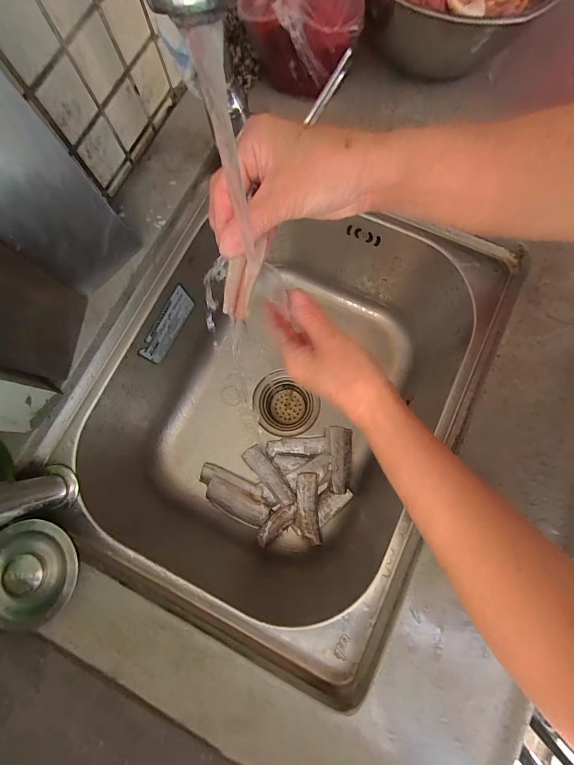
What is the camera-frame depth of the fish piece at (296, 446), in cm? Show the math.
Edge pixels: (266, 449), (326, 445)
True span parallel to the image plane ≈ 9.3 cm
Apparent span = √((326 - 266)² + (449 - 445)²) = 60 px
Focal length ≈ 330 px
Depth = focal length · true span / apparent span = 330 · 9.3 / 60 = 51.2 cm
